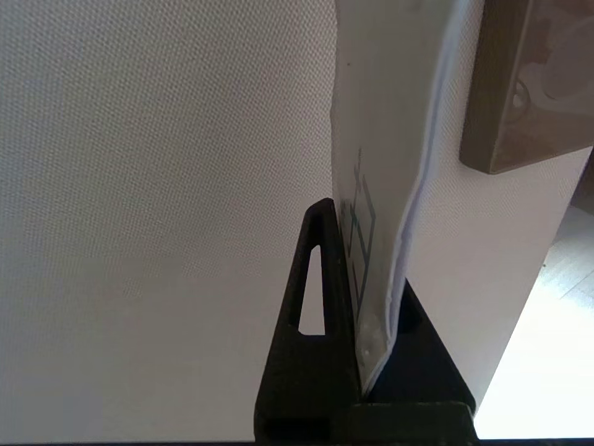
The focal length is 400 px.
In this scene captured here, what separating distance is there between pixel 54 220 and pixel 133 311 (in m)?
0.06

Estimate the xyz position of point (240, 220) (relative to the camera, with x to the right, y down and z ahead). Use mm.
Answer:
(-26, -1, 185)

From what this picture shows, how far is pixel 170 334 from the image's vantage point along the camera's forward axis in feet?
0.70

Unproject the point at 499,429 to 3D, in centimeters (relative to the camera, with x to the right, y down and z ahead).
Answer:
(46.2, 47.3, 90.6)

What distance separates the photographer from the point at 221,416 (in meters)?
0.28

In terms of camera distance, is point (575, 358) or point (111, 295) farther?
point (575, 358)

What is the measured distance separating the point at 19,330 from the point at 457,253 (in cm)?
24.9

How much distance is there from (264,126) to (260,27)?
3.6 centimetres

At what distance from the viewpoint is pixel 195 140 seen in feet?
0.51

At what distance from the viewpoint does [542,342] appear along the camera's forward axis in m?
1.04

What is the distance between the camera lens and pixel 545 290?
3.764ft

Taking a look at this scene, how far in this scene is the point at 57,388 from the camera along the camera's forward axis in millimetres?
207

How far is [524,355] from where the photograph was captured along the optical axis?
1019 millimetres

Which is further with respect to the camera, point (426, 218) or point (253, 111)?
point (426, 218)

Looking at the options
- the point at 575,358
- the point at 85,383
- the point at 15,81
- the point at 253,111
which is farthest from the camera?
the point at 575,358

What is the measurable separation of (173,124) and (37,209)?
0.06 m

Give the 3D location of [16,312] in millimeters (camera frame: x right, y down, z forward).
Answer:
(-119, 38, 170)

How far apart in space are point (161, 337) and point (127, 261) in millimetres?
57

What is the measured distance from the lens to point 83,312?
183 millimetres

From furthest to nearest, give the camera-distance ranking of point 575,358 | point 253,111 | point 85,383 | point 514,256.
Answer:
1. point 575,358
2. point 514,256
3. point 85,383
4. point 253,111

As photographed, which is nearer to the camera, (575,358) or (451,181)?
(451,181)

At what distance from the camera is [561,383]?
958 millimetres

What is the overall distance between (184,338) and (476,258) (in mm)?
203
